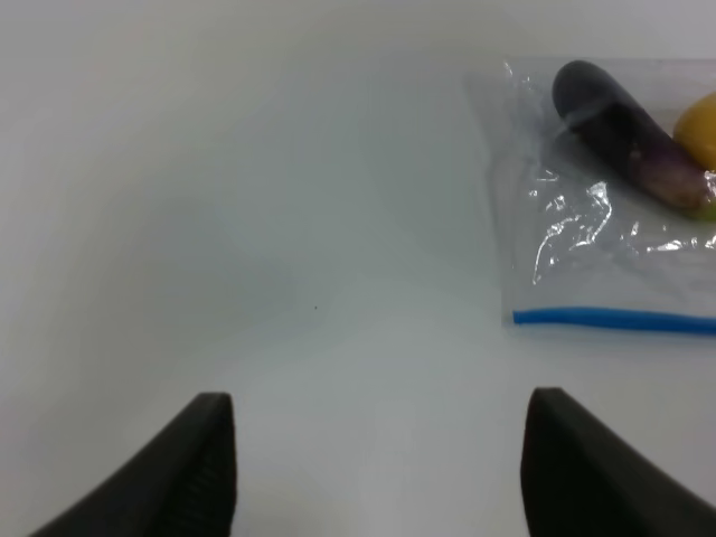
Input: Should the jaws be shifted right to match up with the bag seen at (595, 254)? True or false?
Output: true
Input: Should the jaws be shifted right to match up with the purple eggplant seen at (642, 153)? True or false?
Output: true
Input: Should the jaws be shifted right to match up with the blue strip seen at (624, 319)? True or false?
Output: true
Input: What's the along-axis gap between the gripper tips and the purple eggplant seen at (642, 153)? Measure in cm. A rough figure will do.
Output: 33
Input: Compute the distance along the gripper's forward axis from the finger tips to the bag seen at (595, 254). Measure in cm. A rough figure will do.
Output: 29
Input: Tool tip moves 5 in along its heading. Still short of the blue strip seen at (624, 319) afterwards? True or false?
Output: true
